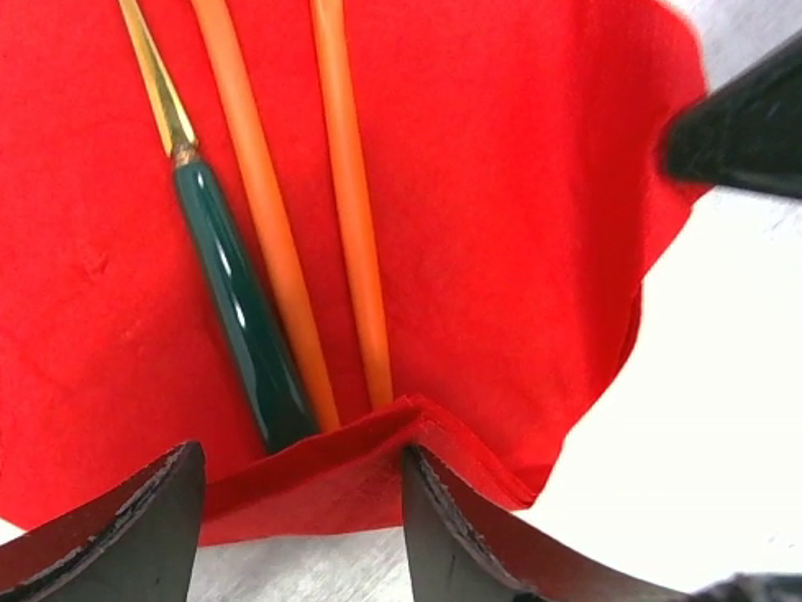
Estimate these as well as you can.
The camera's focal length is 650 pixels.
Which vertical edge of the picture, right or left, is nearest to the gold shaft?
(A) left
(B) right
A
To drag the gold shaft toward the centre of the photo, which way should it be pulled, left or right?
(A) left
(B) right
B
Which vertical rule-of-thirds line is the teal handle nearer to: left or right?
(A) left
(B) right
A
